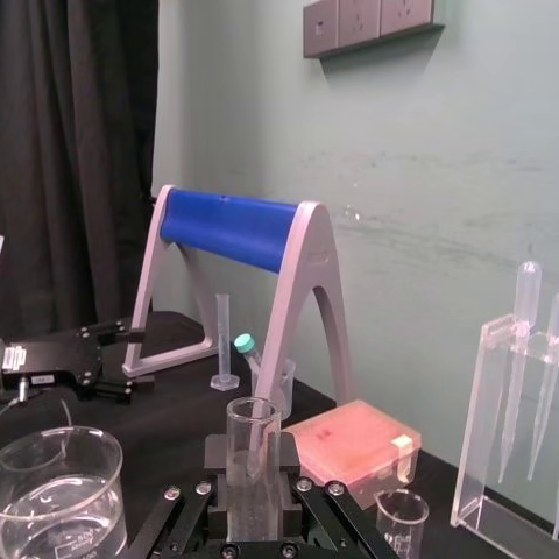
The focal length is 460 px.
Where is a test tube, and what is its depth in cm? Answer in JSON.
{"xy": [224, 381], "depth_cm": 65.4}
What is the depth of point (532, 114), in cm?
58.9
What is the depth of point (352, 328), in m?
0.93
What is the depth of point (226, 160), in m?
1.18
